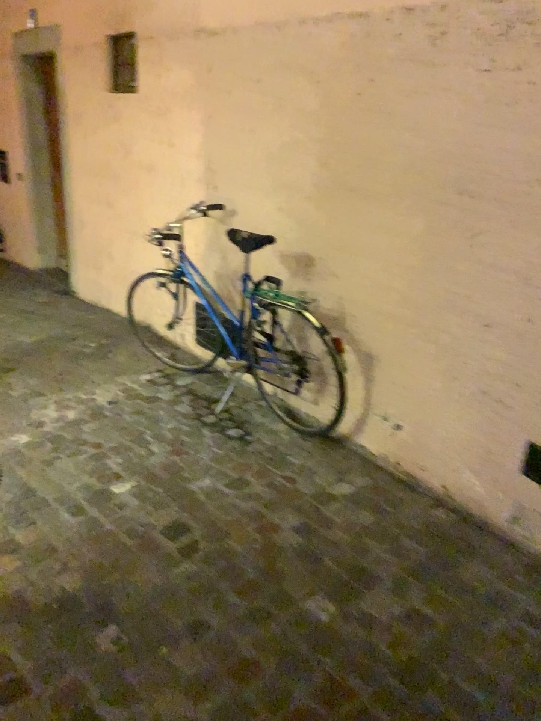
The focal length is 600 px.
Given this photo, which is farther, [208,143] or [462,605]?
[208,143]

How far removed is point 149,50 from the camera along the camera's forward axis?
384 cm

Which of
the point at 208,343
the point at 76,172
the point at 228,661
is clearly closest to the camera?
the point at 228,661

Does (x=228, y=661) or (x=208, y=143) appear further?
(x=208, y=143)

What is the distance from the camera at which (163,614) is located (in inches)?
67.4

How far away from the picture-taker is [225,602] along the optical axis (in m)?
1.76

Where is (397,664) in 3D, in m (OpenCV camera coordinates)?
(0.33, 0.81, 1.56)

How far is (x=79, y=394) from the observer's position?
3.32m

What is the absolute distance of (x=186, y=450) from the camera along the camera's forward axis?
2.70 m

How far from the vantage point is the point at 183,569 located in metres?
1.91

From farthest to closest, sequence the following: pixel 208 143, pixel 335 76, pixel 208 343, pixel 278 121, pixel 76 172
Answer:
pixel 76 172, pixel 208 343, pixel 208 143, pixel 278 121, pixel 335 76

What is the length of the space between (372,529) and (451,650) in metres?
0.58

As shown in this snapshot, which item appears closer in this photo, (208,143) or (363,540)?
(363,540)

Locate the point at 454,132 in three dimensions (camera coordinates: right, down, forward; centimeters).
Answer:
(63, -75, 205)

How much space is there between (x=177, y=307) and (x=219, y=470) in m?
1.57

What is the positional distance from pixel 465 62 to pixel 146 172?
2.65 meters

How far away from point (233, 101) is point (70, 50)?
211cm

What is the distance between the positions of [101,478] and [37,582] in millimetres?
646

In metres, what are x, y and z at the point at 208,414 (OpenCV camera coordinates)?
(-0.31, 0.32, 3.08)

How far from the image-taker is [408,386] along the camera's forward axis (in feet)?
7.95

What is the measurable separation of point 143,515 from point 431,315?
1.30 m

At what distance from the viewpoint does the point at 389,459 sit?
259 cm

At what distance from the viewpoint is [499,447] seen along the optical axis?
6.87ft
